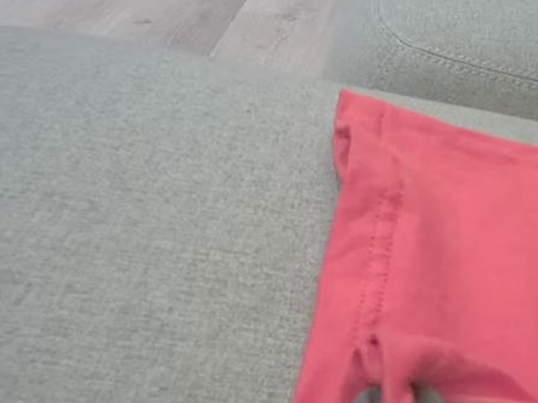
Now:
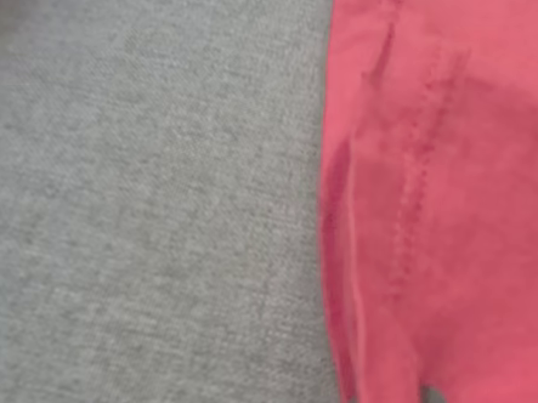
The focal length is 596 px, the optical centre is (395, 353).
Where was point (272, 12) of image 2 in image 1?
out of view
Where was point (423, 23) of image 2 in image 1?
out of view
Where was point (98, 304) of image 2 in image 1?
out of view
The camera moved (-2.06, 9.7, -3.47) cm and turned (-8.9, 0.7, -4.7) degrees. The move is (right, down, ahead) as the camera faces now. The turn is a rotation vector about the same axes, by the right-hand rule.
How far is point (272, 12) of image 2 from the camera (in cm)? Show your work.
Same point in image 1: out of view, so can't triangulate
Depth by eye ≈ 15.1 cm
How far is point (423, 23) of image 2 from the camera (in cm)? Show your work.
Same point in image 1: out of view, so can't triangulate
Depth by eye ≈ 15.4 cm
